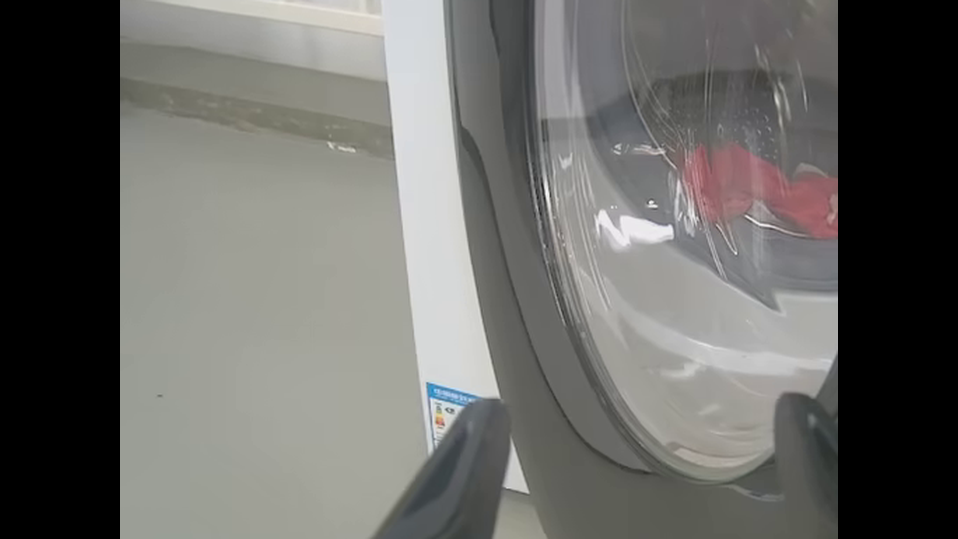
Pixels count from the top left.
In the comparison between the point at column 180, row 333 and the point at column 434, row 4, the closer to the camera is the point at column 434, row 4.
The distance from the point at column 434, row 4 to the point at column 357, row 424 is 19.7 in.
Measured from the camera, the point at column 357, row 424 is 31.4 in away.
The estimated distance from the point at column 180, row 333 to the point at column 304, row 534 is 15.4 in.
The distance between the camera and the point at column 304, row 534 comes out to 26.6 in.
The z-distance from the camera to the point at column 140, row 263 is 43.8 in.
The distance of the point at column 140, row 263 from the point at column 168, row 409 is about 13.8 in.
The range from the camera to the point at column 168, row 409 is 32.9 in.
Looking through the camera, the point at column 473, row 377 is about 24.2 in away.
